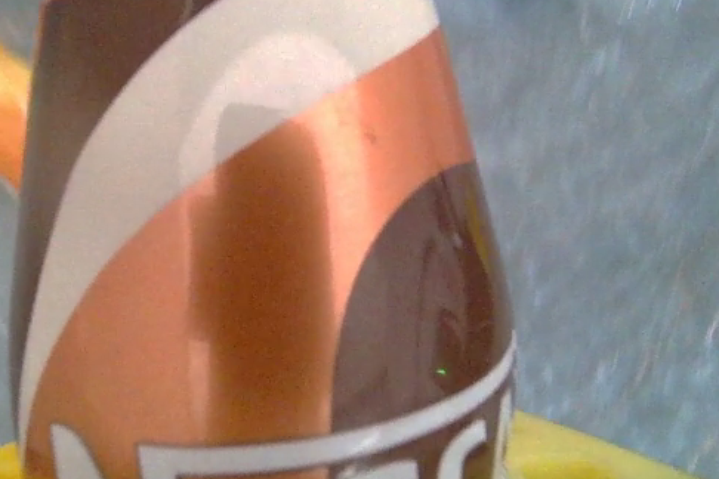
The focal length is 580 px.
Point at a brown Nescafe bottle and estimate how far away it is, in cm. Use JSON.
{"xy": [262, 348], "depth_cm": 5.4}
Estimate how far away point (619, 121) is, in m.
0.378
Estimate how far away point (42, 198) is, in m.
0.062
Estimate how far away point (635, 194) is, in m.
0.372
